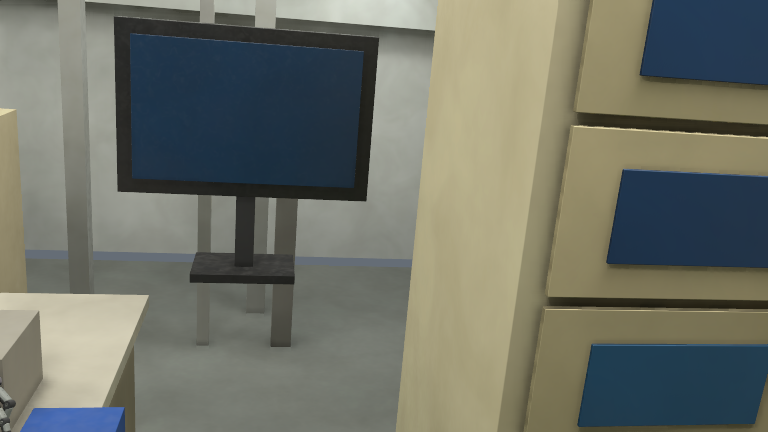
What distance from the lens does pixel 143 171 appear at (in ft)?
9.449

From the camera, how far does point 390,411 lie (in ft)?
11.953

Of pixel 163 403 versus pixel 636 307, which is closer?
pixel 636 307

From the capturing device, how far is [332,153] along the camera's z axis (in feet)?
9.781

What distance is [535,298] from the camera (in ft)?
4.152

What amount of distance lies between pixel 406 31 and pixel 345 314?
2.254m

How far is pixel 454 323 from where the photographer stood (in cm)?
164.6

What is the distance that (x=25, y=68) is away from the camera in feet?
16.743

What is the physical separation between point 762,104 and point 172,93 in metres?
2.218

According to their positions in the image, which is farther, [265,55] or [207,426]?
[207,426]

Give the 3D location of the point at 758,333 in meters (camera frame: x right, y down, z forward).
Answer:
(0.715, 0.224, 1.339)

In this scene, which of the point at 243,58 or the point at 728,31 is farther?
the point at 243,58

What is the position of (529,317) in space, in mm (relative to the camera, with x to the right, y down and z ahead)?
(265, 185, 1275)

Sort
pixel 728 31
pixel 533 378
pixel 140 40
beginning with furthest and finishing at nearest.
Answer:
1. pixel 140 40
2. pixel 533 378
3. pixel 728 31

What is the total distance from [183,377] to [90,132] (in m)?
2.406

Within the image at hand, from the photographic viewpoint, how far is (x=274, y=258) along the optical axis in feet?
10.544

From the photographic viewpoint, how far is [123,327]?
2.441 m

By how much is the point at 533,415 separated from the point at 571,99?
0.586m

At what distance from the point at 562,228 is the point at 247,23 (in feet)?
14.763

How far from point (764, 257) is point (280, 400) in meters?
2.819

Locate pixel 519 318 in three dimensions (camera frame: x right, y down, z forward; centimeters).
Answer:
(24.6, 18.6, 127.2)

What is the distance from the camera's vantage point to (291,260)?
320.7cm

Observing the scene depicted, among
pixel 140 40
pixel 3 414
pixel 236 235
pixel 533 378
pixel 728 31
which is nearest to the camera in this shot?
pixel 728 31
